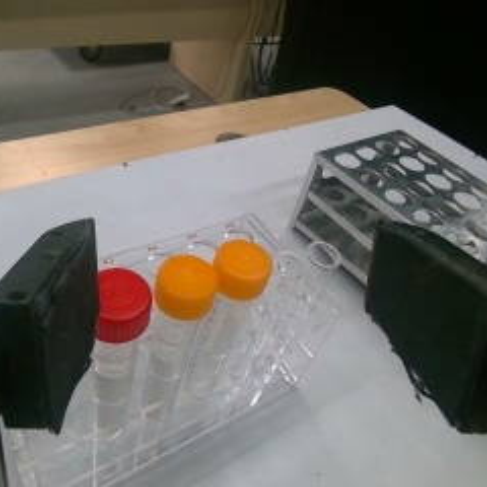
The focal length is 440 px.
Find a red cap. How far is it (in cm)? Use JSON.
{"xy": [124, 289], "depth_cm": 13.2}
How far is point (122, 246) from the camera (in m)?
0.325
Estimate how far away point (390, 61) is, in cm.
117.4
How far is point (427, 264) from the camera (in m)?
0.084
